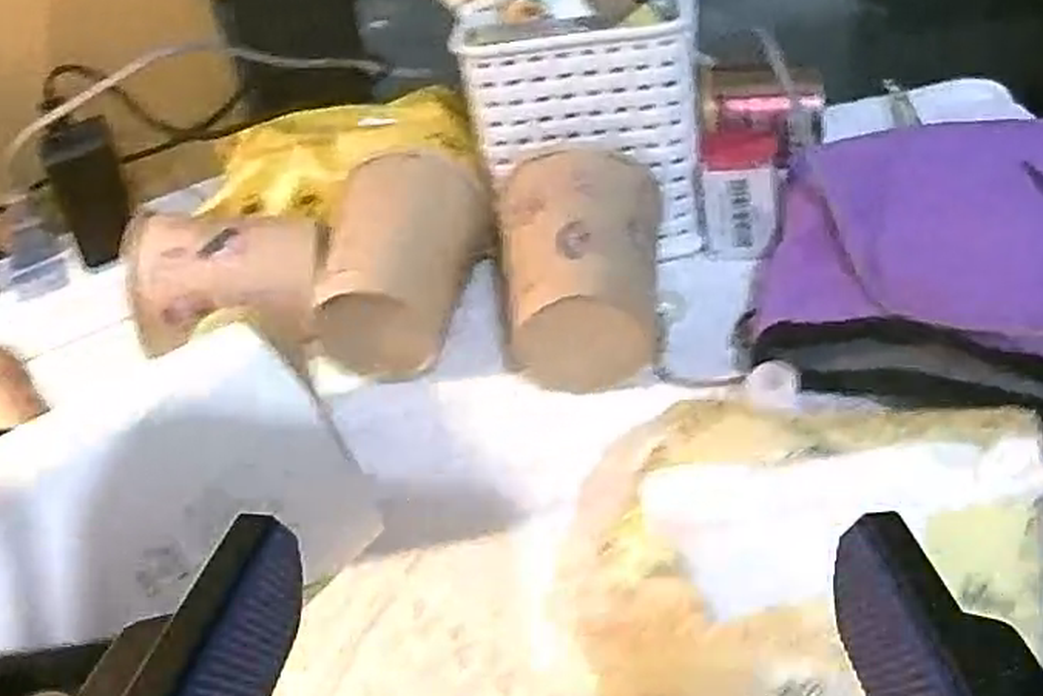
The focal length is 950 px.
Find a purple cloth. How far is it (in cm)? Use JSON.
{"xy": [945, 221], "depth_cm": 37.4}
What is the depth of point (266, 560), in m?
0.102
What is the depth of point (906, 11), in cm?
66.5
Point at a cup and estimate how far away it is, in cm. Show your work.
Pixel: (576, 207)
Edges: (580, 148), (580, 389)
Apparent size = 389 - 148 = 241 px
Physical size ≈ 9.8 cm
Depth = focal length × physical size / apparent size = 950 × 9.8 / 241 = 38.6 cm
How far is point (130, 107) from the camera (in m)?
0.449
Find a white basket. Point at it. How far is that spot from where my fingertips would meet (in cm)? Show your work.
Where the fingertips would meet: pixel (577, 538), depth ≈ 12.9 cm
White basket: pixel (619, 88), depth ≈ 39.3 cm
Ahead = object depth - fingertip depth = 39.3 - 12.9 = 26.4 cm
Right of the fingertips ≈ 2.0 cm
Down from the fingertips ≈ -11.5 cm
Straight-line distance = √(ahead² + right² + down²) = √(26.4² + 2.0² + (-11.5)²) = 28.9 cm
